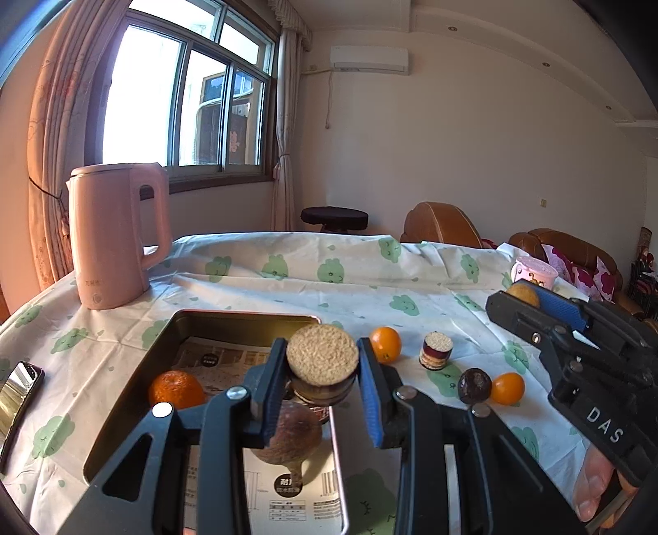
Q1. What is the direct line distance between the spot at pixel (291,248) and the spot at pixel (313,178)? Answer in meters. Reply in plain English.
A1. Roughly 2.288 metres.

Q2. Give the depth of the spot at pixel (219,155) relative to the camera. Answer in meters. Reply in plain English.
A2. I'd say 1.582 metres.

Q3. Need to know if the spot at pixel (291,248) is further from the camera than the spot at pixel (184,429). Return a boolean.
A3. True

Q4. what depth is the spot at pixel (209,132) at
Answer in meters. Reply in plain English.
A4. Somewhere near 1.434 metres.

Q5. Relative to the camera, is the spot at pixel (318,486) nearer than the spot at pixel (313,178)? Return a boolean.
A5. True

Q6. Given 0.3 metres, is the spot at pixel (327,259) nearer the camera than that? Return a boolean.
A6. False

